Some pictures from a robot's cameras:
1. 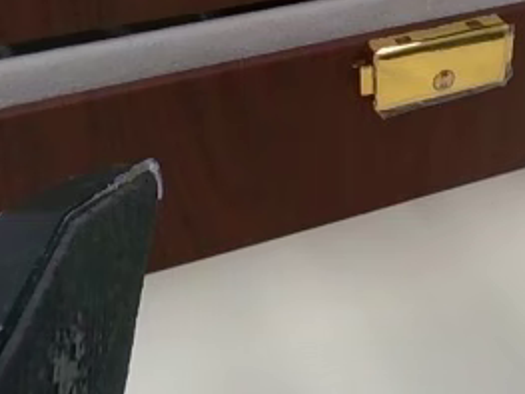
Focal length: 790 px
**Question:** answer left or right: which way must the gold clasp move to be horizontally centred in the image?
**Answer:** left

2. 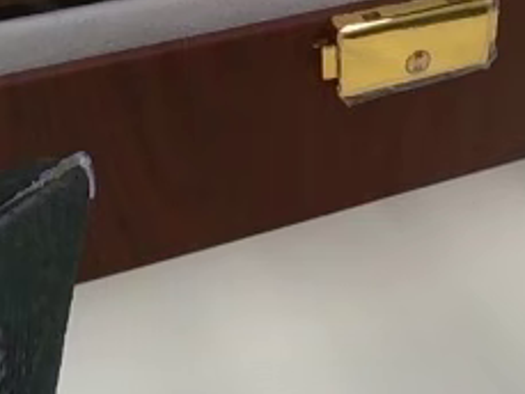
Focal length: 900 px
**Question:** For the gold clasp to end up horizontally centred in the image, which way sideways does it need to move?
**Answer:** left

